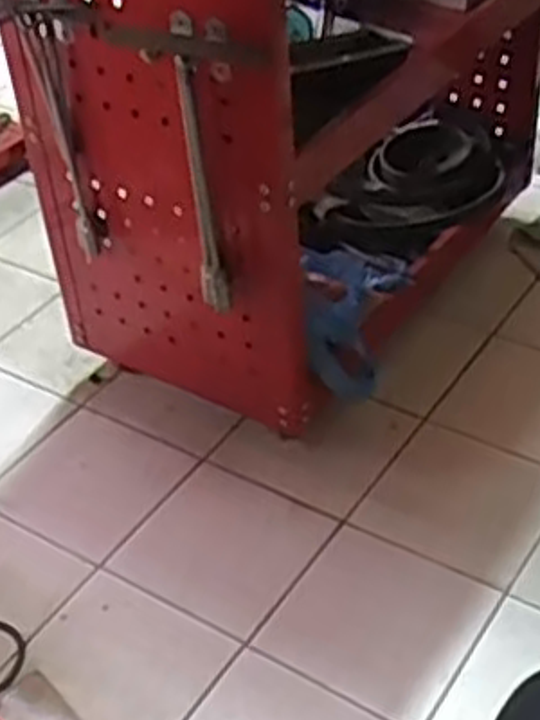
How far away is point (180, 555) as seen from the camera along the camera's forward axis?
4.011 feet

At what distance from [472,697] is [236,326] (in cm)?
47.6

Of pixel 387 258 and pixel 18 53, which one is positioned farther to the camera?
pixel 387 258

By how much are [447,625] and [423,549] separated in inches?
4.40

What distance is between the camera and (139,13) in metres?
1.037

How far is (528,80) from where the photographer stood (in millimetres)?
1675

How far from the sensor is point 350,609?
1162mm

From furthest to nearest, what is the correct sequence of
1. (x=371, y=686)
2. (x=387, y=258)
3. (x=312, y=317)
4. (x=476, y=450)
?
(x=387, y=258)
(x=476, y=450)
(x=312, y=317)
(x=371, y=686)

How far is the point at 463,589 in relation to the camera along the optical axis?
3.884 ft

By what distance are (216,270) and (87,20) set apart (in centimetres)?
28.1

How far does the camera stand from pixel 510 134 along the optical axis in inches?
68.45

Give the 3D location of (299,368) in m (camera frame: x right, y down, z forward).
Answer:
(0.034, 0.010, 1.241)

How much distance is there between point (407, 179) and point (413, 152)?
5.1cm

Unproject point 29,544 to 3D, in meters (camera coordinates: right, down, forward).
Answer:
(-0.284, 0.218, 1.250)

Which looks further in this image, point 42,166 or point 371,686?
point 42,166

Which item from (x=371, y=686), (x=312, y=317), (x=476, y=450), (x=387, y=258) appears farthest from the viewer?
(x=387, y=258)

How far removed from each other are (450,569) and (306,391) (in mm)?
264

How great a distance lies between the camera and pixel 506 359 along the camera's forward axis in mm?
1506

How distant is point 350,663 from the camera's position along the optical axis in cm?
111.1

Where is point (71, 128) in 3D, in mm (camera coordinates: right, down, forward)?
(-222, -257, 1186)

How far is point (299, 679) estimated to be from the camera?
109.2 cm

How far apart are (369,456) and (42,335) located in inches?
21.41

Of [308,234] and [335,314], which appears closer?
[335,314]
